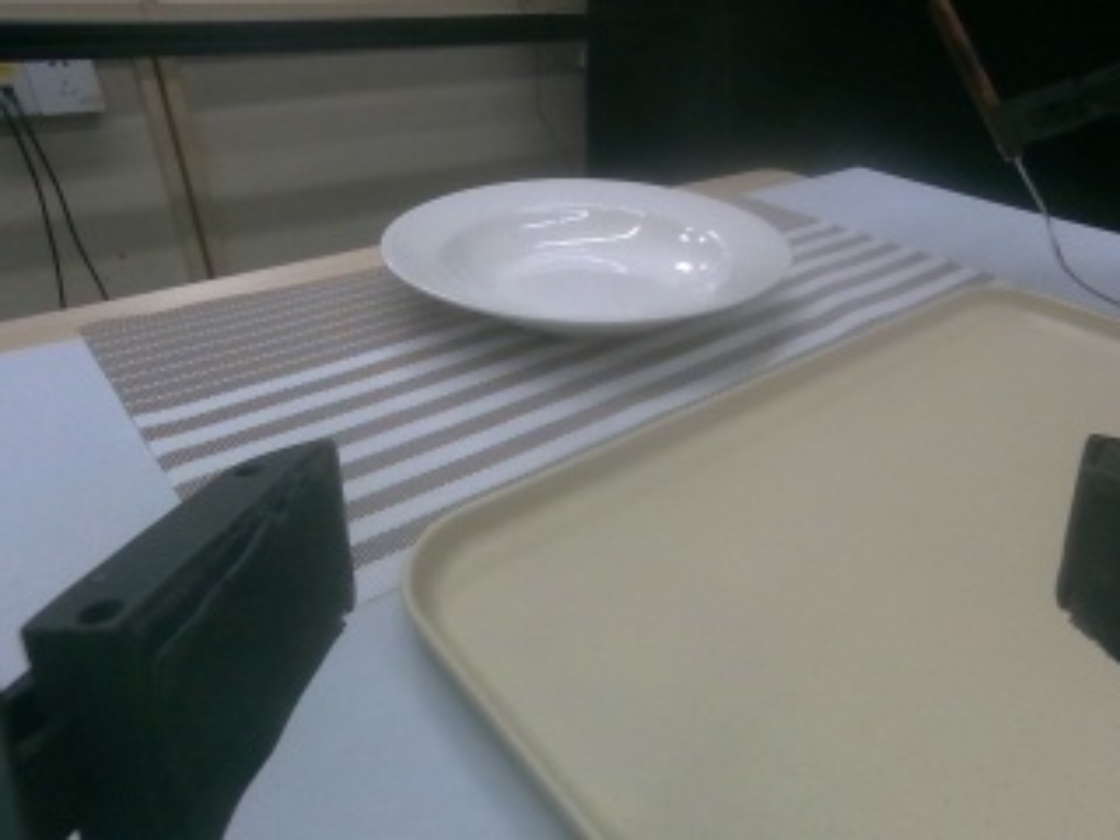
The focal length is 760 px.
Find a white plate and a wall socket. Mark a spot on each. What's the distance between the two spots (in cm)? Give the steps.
White plate: at (572, 253), depth ≈ 45.0 cm
Wall socket: at (57, 85), depth ≈ 112.7 cm
Offset across the image ≈ 91.1 cm
Depth offset = 112.7 − 45.0 = 67.7 cm
Distance = √(offset across the image² + depth offset²) = √(91.1² + 67.7²) = 113.5 cm
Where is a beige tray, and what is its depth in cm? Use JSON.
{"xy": [754, 635], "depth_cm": 21.4}
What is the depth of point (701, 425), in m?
0.300
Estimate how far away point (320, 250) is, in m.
1.503
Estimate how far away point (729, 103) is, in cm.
130.5
